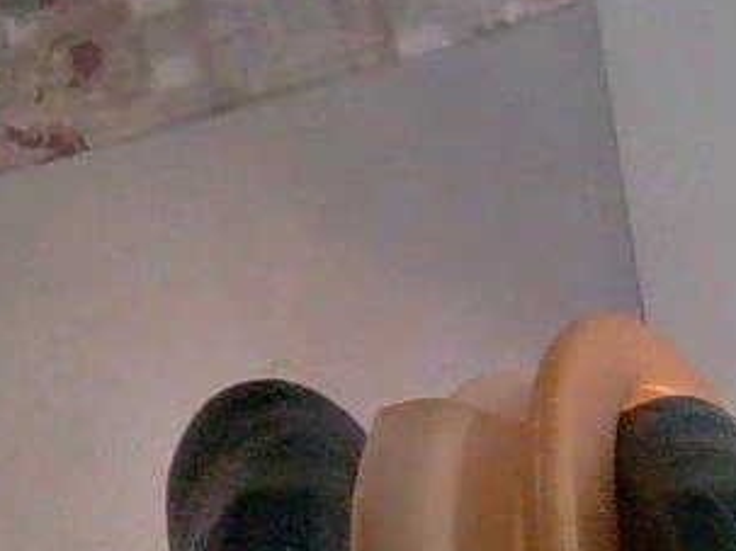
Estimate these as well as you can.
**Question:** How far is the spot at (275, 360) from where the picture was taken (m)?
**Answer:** 0.645 m.

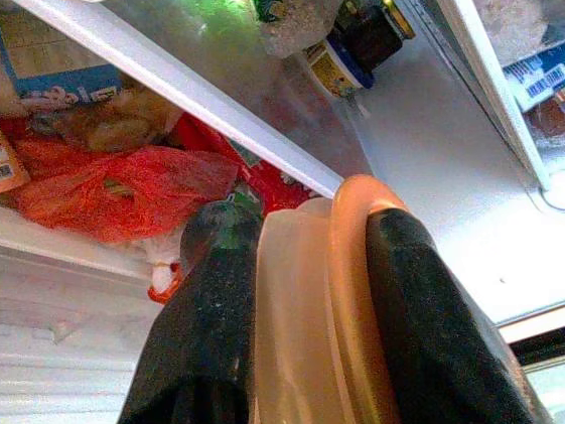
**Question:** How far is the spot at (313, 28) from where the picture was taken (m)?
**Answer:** 0.481 m.

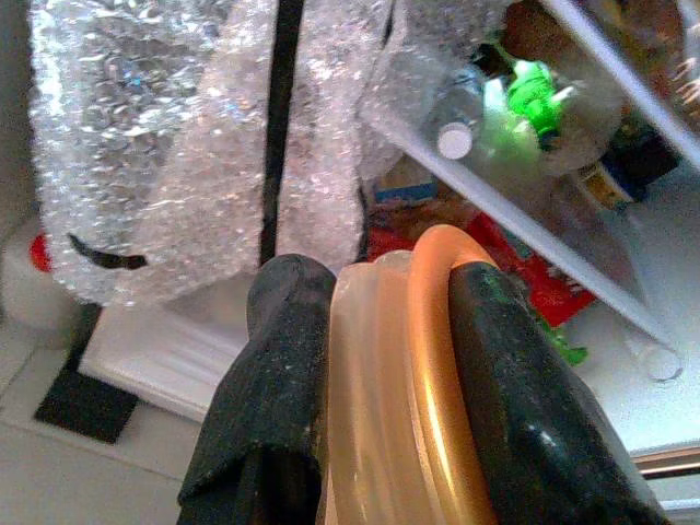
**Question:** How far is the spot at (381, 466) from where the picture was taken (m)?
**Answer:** 0.068 m.

